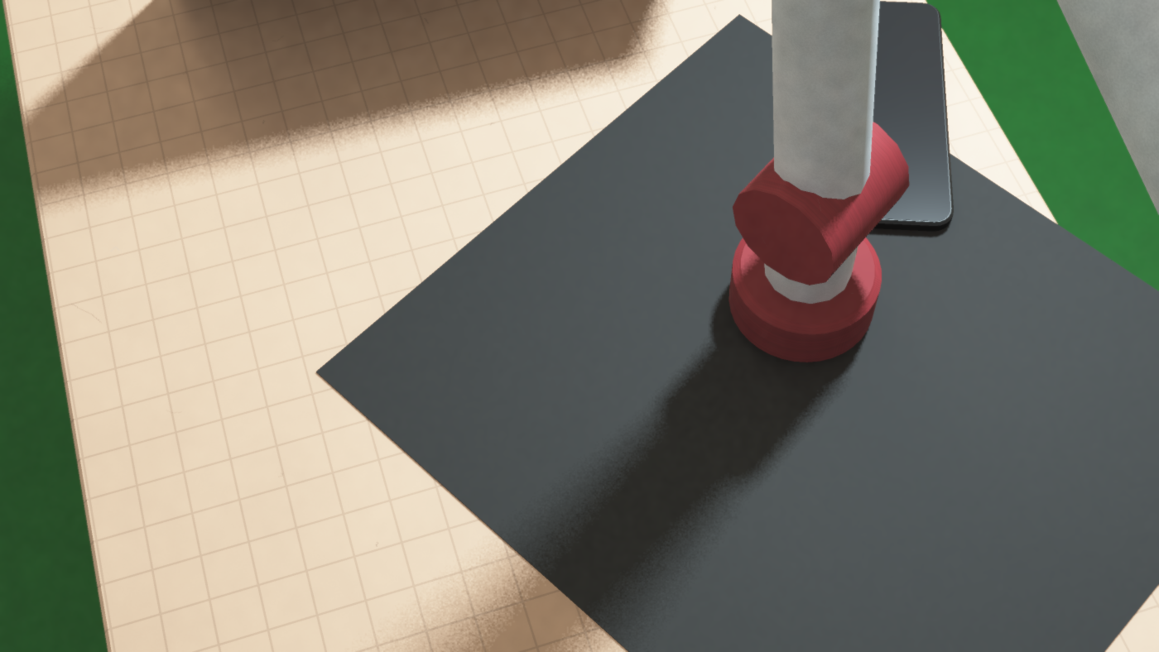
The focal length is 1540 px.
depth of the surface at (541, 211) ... 841mm
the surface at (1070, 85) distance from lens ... 1978mm
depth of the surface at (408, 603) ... 725mm
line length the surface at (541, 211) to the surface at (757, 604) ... 250mm
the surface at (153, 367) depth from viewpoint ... 795mm
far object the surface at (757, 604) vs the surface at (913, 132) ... the surface at (913, 132)
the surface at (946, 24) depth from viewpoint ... 2036mm
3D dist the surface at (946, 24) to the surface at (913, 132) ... 1254mm
